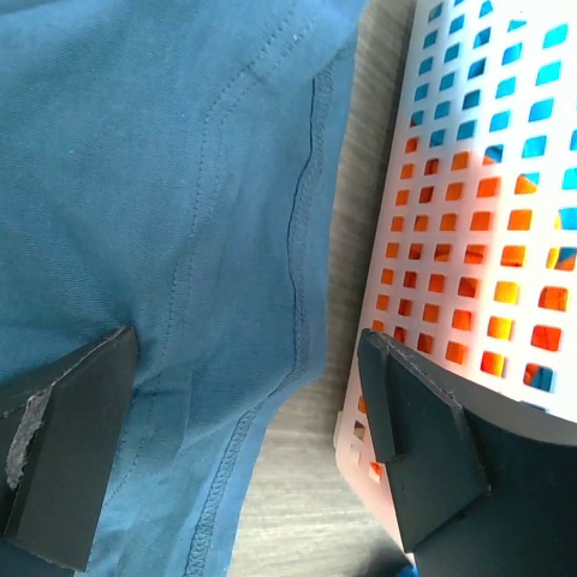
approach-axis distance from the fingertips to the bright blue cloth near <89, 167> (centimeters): 3.3
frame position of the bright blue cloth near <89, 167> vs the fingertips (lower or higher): higher
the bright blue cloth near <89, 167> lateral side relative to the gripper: left
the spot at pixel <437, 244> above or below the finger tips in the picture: above
